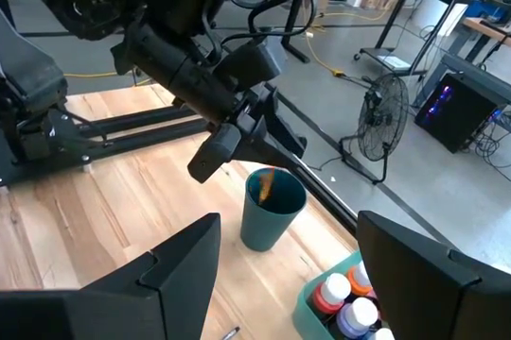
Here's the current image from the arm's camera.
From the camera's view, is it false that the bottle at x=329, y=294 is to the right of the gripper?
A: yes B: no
B
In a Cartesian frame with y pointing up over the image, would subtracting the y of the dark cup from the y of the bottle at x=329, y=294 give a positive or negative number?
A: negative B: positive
A
